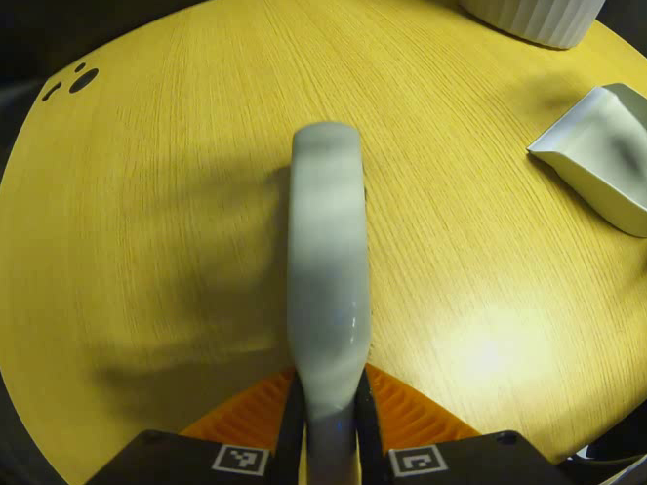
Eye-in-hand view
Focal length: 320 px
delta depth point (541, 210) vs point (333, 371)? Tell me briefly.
65 millimetres.

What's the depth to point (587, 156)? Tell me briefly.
Roughly 180 millimetres.

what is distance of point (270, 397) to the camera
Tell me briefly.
Looks like 113 millimetres.

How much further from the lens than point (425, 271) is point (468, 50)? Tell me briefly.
My estimate is 57 millimetres.

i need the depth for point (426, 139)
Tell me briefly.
It's 203 millimetres away.

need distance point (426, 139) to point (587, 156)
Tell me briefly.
Close to 147 millimetres.

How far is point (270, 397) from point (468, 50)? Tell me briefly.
Looks like 355 millimetres.

